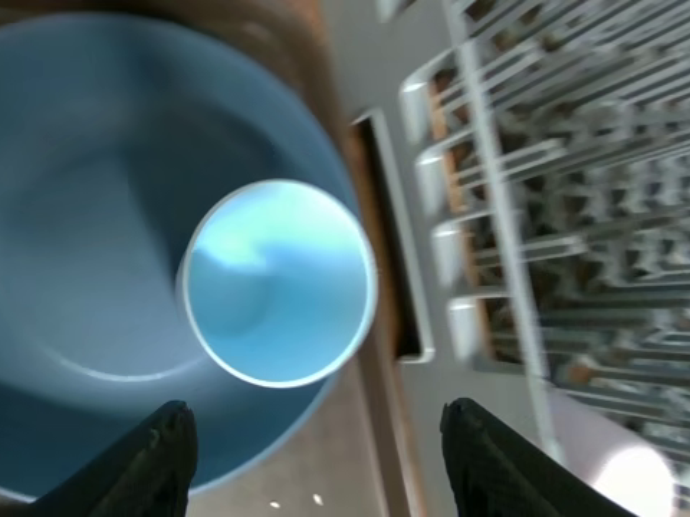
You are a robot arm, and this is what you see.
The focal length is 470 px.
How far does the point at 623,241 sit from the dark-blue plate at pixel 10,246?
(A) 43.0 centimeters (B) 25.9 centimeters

(A)

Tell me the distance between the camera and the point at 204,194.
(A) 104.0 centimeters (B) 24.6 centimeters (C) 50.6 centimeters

(B)

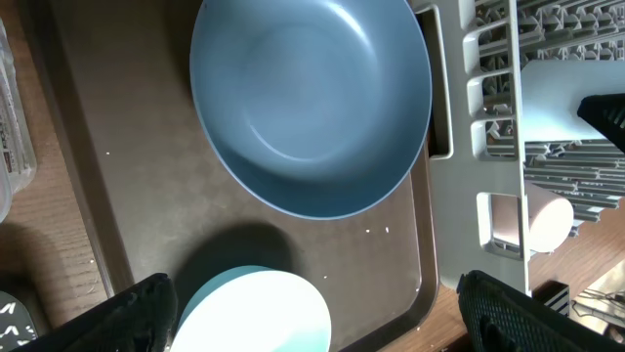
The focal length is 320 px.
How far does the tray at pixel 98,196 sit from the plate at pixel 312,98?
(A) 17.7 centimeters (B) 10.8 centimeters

(A)

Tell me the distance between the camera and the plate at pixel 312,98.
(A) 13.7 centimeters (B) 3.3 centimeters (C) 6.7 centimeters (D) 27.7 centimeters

(D)

